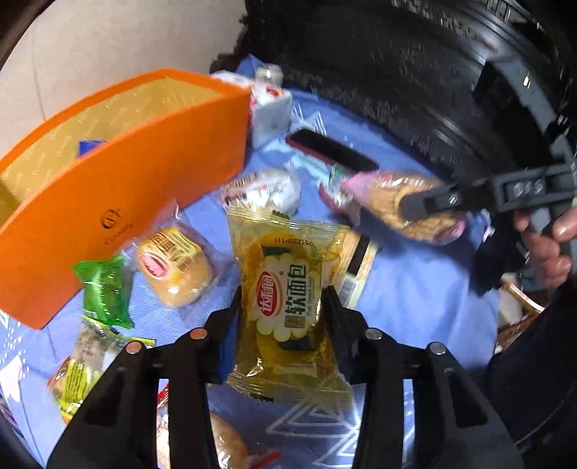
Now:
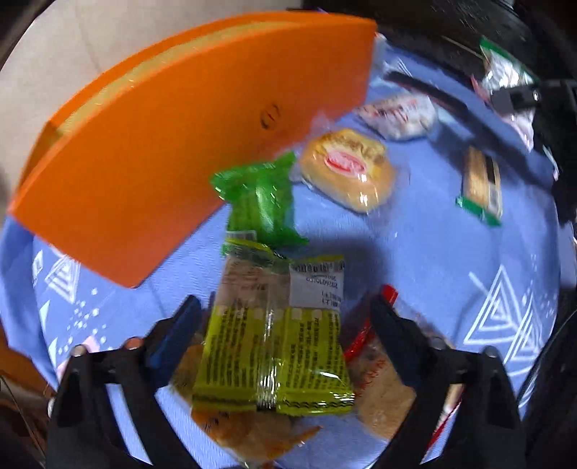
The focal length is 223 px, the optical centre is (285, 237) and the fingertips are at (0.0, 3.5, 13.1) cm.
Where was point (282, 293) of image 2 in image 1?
[99, 361]
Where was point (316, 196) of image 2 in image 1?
[147, 285]
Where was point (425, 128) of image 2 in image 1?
[278, 214]
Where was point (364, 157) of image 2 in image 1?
[170, 260]
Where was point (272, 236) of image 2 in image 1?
[105, 318]
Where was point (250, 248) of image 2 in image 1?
[92, 323]
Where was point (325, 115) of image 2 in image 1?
[176, 203]
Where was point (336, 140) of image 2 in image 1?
[157, 240]
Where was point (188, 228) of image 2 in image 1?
[71, 292]
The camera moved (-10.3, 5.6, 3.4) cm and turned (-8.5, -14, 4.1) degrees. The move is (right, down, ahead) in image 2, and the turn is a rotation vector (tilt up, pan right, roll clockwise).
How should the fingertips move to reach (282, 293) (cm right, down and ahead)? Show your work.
Match in image 1: (99, 361)
Lens distortion: too large to triangulate
Estimated depth ≈ 11.4 cm
Right of the camera = (x - centre x) × depth / focal length = (282 - 285) × 11.4 / 223 = -0.2 cm
Down from the camera = (y - centre y) × depth / focal length = (293 - 237) × 11.4 / 223 = 2.9 cm
From the fingertips = (right, down, depth) - fingertips = (-0.2, 2.9, 11.4) - (0.0, 3.5, 13.1) = (-0.2, -0.6, -1.7) cm
Between the fingers? yes
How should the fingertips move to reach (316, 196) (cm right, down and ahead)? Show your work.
Match in image 1: (147, 285)
Lens distortion: too large to triangulate
Estimated depth ≈ 17.3 cm
Right of the camera = (x - centre x) × depth / focal length = (316 - 285) × 17.3 / 223 = 2.4 cm
Down from the camera = (y - centre y) × depth / focal length = (196 - 237) × 17.3 / 223 = -3.2 cm
From the fingertips = (right, down, depth) - fingertips = (2.4, -3.2, 17.3) - (0.0, 3.5, 13.1) = (2.4, -6.7, 4.2) cm
Between the fingers? no
